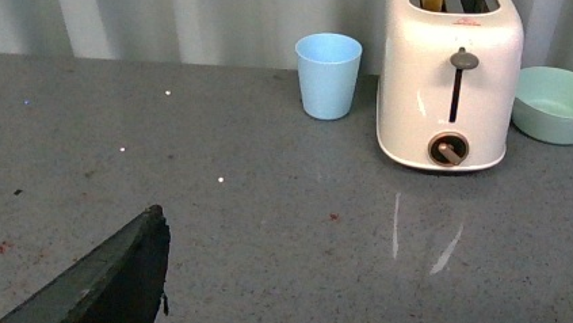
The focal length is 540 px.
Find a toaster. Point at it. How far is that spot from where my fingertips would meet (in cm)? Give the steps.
Where the fingertips would meet: pixel (388, 226), depth ≈ 10.2 cm
Toaster: pixel (454, 57), depth ≈ 46.1 cm
Ahead = object depth − fingertip depth = 46.1 − 10.2 = 35.9 cm
Right of the fingertips ≈ 8.8 cm
Down from the fingertips ≈ -6.8 cm
Straight-line distance = √(ahead² + right² + down²) = √(35.9² + 8.8² + (-6.8)²) = 37.6 cm
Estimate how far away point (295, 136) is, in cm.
61.1
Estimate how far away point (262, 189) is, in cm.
53.0
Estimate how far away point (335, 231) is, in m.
0.485
